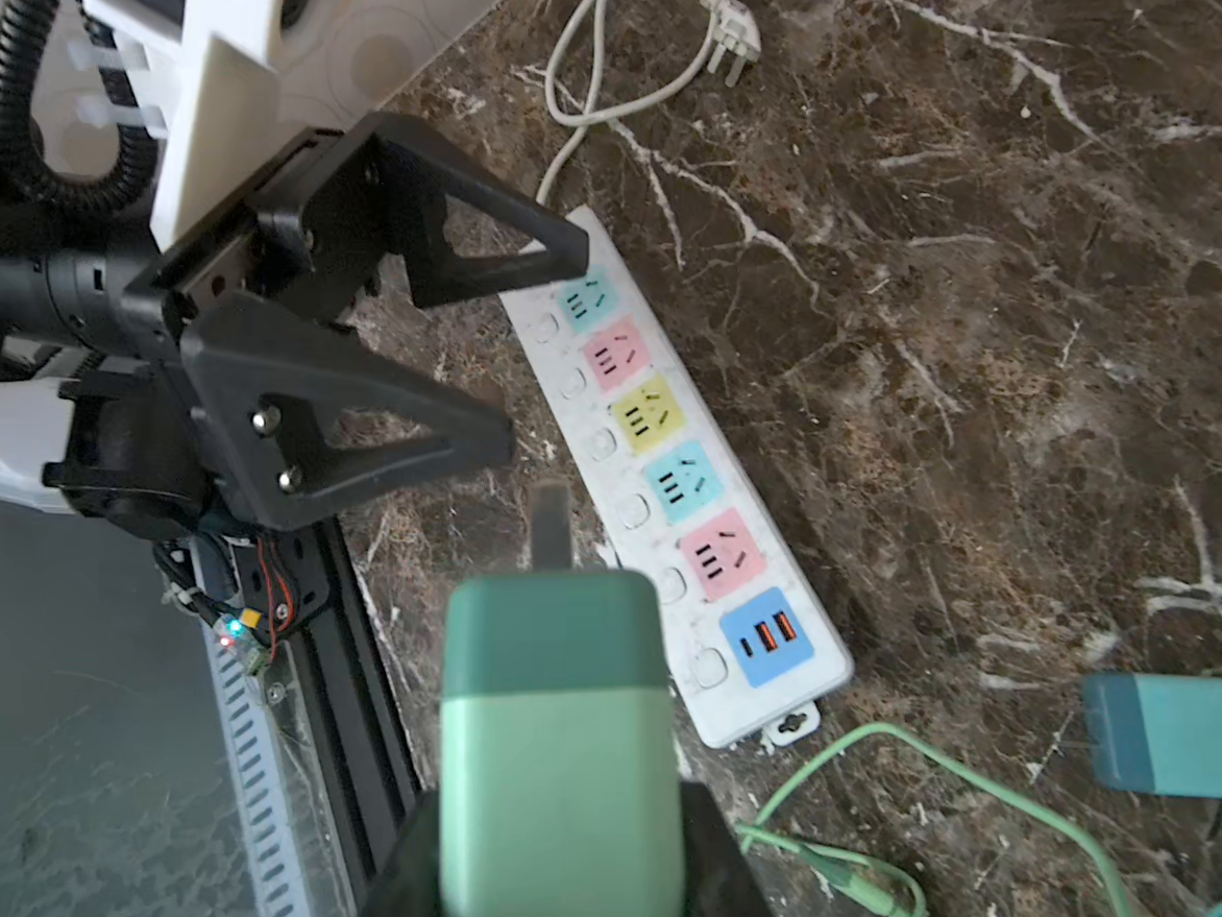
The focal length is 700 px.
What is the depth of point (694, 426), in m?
0.38
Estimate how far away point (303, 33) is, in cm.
17.7
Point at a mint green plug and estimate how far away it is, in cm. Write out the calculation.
Location: (562, 824)
Opposite edges: (440, 814), (680, 814)
Span in the image = 680 − 440 = 240 px
True span ≈ 2.6 cm
Distance = focal length × true span ÷ span in the image = 700 × 2.6 ÷ 240 = 7.6 cm
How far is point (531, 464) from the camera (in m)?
0.45
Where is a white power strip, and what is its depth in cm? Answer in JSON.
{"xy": [757, 654], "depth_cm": 33.3}
